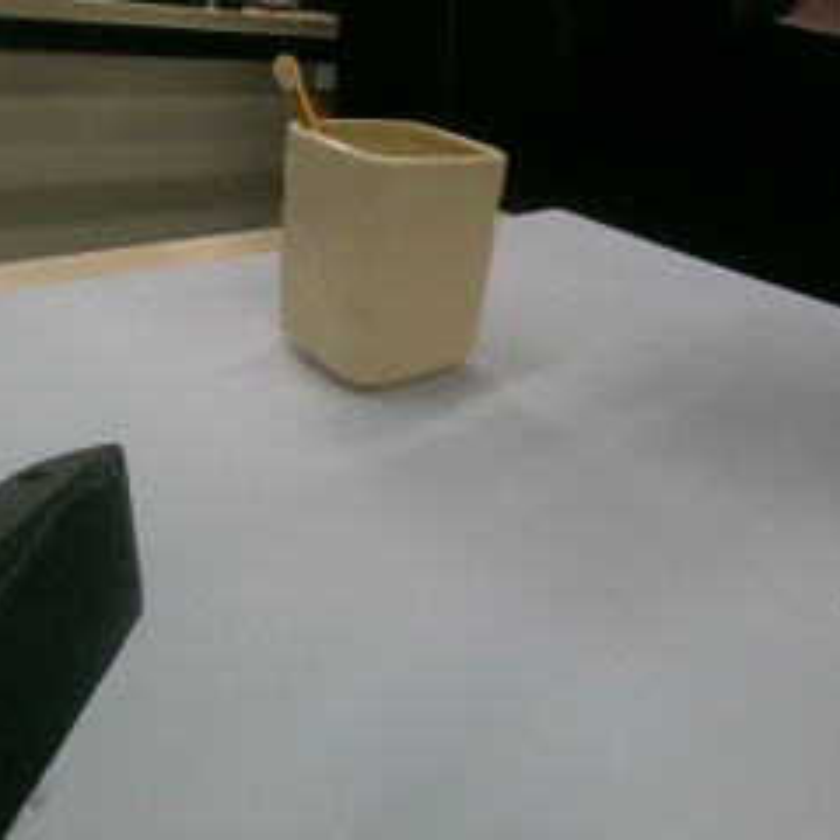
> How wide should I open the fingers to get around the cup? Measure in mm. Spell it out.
Ninety-nine millimetres.
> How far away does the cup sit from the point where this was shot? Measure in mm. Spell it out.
Three hundred twenty-six millimetres.
